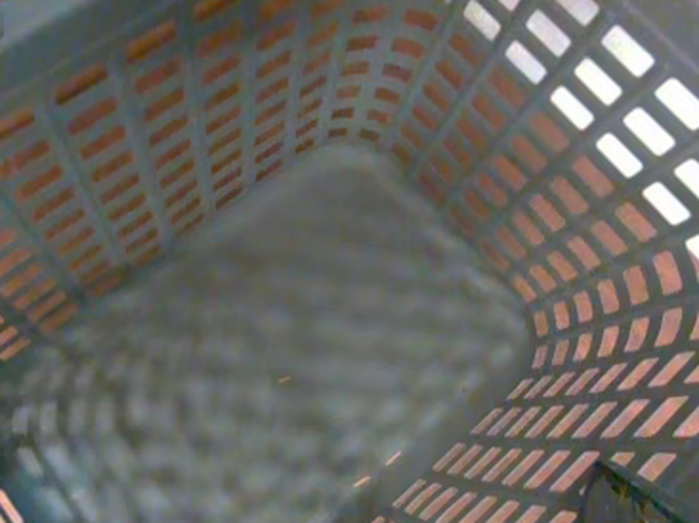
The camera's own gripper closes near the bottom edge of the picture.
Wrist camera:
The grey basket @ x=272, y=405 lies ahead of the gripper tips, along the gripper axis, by 28 centimeters.
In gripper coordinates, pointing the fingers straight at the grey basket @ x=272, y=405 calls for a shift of 1 centimeter left and 20 centimeters down.
